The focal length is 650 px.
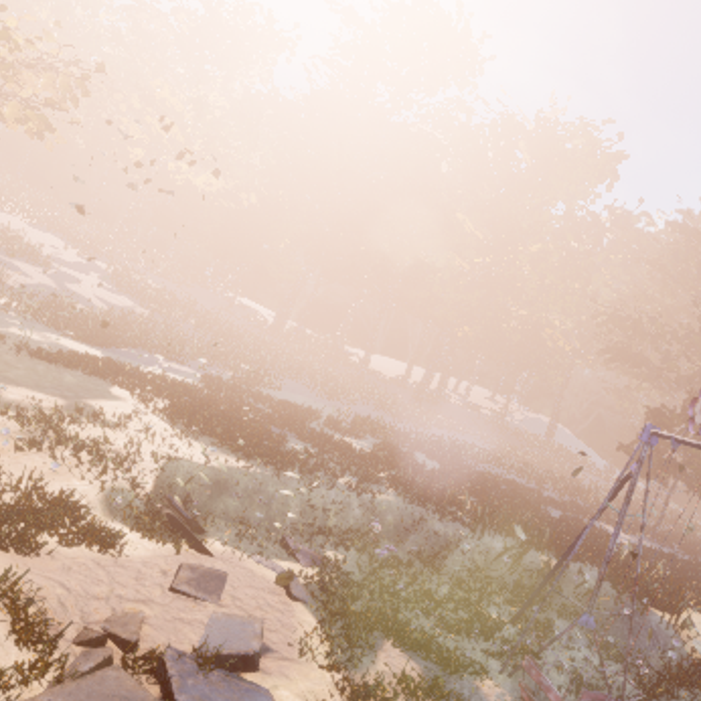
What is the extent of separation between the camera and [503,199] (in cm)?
6876

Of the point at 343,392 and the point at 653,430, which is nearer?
the point at 653,430

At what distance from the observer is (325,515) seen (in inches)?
798

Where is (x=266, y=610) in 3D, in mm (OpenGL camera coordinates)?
(-1571, -5156, -13449)

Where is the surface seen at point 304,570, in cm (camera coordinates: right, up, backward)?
(-99, -534, -1637)

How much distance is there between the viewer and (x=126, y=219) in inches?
2484

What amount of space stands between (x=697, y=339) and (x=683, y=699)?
35.6 meters

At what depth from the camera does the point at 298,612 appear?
13.8 metres

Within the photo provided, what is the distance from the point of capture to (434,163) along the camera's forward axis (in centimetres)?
6483

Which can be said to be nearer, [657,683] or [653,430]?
[653,430]

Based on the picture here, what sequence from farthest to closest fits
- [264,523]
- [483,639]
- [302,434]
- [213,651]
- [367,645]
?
1. [302,434]
2. [264,523]
3. [483,639]
4. [367,645]
5. [213,651]

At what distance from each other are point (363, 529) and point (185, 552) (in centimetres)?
785

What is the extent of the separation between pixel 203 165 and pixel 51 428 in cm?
4742

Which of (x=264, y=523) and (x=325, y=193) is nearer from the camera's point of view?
(x=264, y=523)

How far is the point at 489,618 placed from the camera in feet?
56.0

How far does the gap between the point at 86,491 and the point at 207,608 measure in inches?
182

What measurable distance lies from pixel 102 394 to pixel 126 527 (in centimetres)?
990

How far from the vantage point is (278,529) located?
732 inches

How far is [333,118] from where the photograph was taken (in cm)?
5982

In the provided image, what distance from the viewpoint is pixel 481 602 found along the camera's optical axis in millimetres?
17686

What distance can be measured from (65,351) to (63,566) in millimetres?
18780

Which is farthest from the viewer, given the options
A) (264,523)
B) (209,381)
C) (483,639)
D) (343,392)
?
(343,392)

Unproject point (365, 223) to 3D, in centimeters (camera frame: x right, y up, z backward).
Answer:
(177, 1196, -6035)
